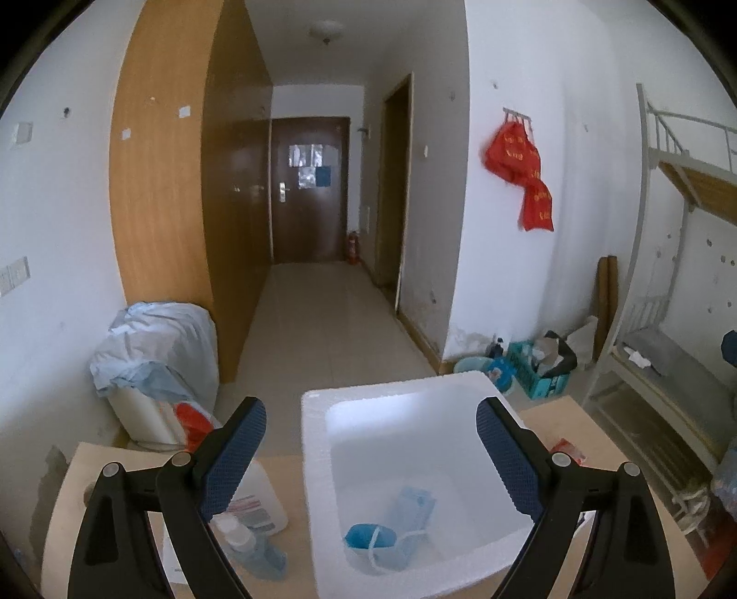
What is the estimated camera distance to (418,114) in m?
1.556

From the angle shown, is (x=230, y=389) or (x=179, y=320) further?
(x=230, y=389)

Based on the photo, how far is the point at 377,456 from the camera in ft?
0.868

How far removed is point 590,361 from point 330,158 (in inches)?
142.89

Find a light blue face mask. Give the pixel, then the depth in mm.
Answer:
(410, 506), 256 mm

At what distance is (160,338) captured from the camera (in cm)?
99.0

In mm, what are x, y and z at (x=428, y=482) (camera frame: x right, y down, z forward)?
(68, 191, 291)

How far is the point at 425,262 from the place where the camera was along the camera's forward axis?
1.785 metres

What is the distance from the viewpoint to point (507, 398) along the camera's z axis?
1475mm

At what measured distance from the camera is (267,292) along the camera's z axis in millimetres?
2822

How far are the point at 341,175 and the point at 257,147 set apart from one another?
133.6 centimetres

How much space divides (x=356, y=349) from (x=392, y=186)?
5.149 ft

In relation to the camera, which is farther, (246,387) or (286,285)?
(286,285)

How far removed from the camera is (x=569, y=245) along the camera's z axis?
4.918 ft

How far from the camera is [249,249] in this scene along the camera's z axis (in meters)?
2.208

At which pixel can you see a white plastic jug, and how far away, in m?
(257, 502), 0.198 m

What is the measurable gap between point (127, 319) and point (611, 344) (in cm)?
251.1

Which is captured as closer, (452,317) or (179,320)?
(179,320)

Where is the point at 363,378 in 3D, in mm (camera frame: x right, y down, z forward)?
(-42, 352, 1697)
